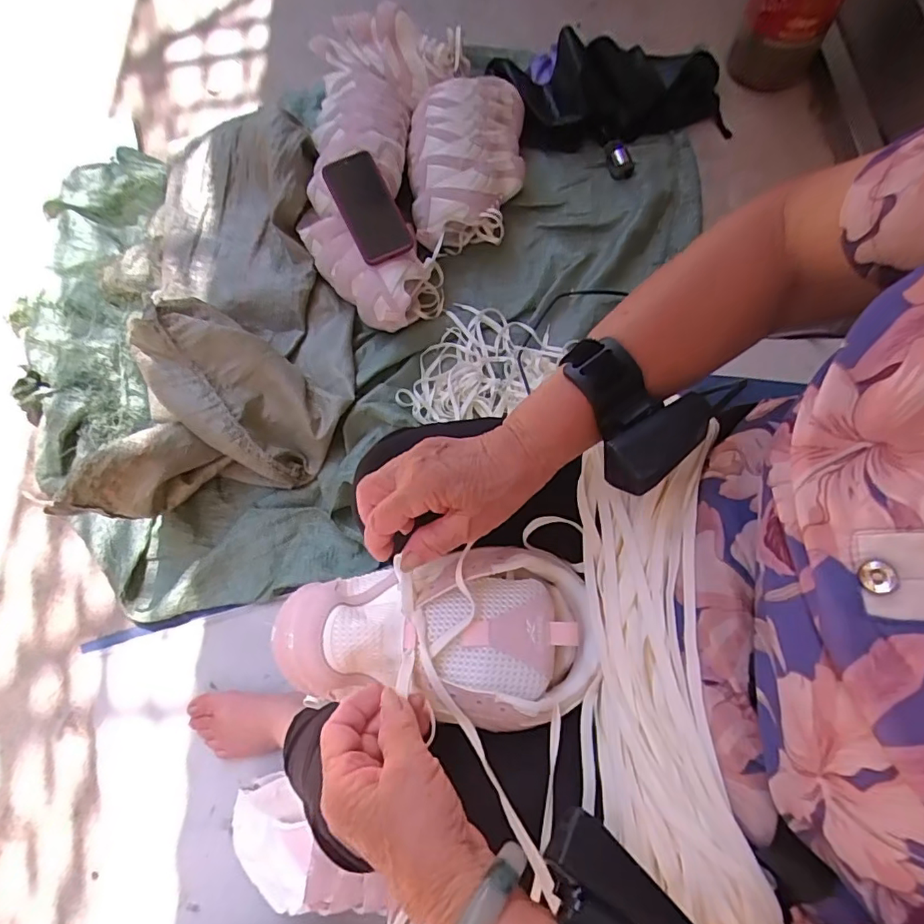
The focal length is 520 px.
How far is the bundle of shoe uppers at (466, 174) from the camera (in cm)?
96.3
